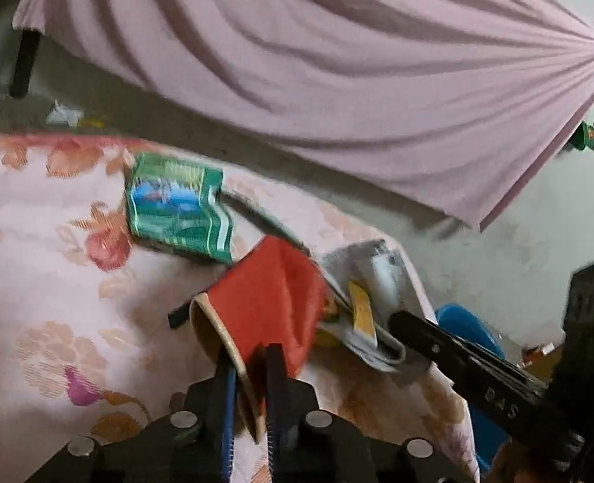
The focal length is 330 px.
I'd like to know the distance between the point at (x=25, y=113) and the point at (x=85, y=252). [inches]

42.3 in

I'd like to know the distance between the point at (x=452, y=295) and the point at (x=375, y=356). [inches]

66.7 in

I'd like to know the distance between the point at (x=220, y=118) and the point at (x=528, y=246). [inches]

60.8 in

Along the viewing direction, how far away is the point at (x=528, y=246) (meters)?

1.405 m

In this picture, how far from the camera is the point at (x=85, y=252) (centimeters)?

14.0 cm

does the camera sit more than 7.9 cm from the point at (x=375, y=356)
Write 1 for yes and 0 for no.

1

